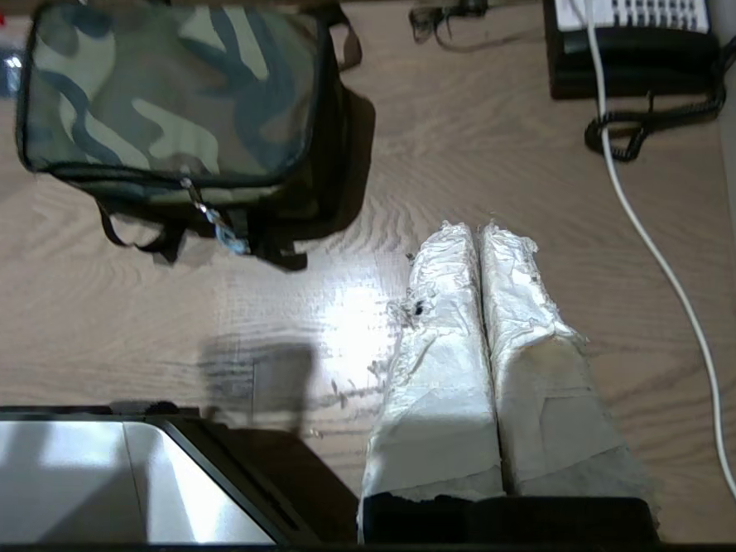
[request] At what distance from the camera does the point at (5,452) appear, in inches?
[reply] 16.9in
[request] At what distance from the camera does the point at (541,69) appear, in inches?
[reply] 27.8in
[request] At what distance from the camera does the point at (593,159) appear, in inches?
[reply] 26.4in
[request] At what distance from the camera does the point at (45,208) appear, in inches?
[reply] 30.3in
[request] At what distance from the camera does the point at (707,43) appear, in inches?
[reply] 24.1in
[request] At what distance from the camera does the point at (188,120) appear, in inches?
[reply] 22.4in
